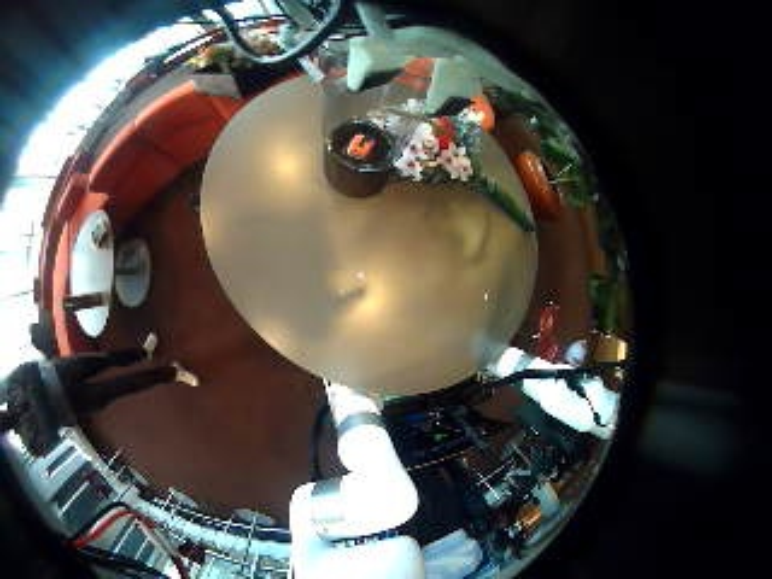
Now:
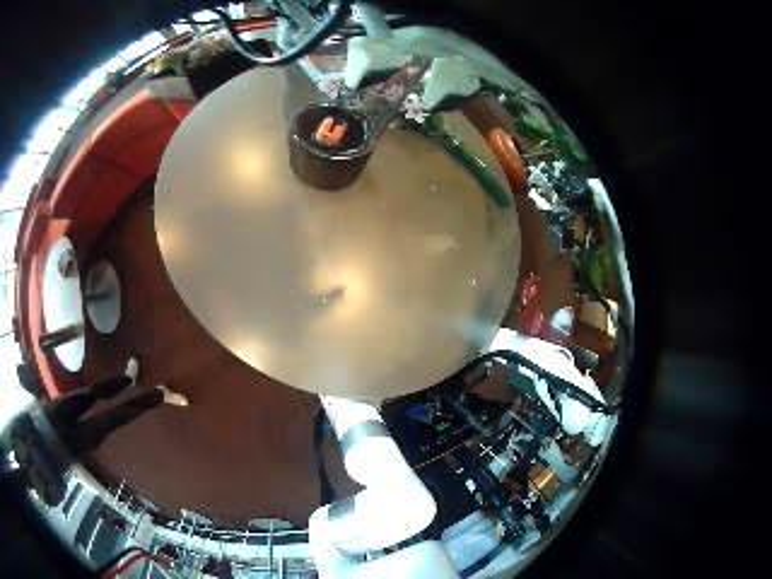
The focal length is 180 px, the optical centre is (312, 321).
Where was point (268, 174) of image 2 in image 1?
[304, 179]
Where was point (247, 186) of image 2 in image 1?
[284, 188]
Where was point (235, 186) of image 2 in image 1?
[274, 187]
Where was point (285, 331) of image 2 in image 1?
[304, 320]
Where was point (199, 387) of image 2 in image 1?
[212, 371]
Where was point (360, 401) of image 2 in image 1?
[364, 397]
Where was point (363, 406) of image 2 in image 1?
[365, 400]
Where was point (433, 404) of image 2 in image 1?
[433, 413]
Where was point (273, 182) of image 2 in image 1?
[307, 186]
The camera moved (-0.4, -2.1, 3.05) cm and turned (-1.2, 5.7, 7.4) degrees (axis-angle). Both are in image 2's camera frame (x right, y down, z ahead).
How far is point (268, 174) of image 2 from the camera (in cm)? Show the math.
Match in image 1: (304, 179)
Lens distortion: too large to triangulate
Depth by eye ~ 23.3 cm
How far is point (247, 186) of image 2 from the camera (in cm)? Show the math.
Match in image 1: (284, 188)
Lens distortion: too large to triangulate
Depth by eye ~ 23.4 cm
